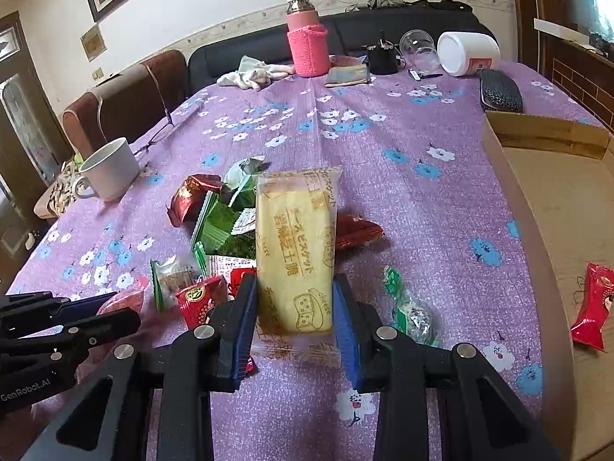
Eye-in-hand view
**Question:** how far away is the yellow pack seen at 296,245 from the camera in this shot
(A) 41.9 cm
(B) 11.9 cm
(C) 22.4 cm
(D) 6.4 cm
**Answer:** (B)

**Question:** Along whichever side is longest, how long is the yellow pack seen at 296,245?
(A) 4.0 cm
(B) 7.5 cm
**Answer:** (B)

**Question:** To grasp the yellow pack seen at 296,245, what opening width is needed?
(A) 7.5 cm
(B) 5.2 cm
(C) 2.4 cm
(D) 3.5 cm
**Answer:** (D)

